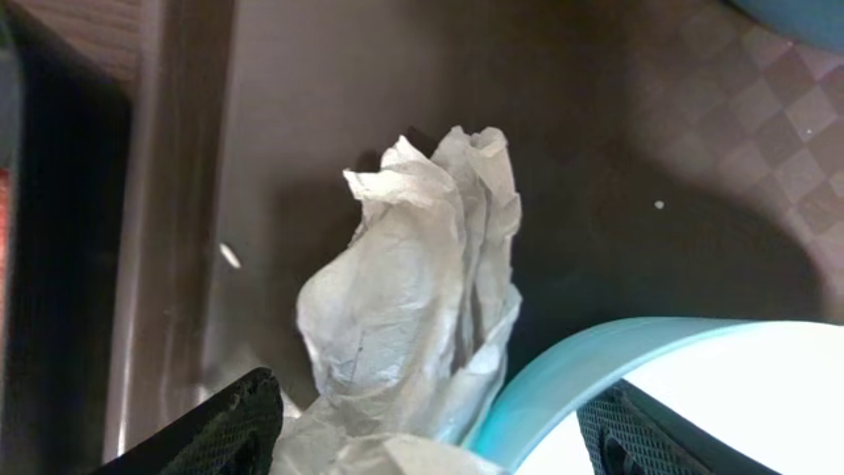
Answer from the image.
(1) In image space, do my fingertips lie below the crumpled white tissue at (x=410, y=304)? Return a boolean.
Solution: true
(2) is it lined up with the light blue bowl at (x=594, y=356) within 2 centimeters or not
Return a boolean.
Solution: false
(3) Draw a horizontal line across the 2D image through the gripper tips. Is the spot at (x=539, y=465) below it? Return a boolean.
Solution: true
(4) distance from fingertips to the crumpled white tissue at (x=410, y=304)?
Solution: 1.9 centimeters
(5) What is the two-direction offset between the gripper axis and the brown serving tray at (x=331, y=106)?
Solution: 2.4 centimeters to the left; 5.4 centimeters up
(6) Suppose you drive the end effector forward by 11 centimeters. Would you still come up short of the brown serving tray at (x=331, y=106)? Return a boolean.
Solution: false
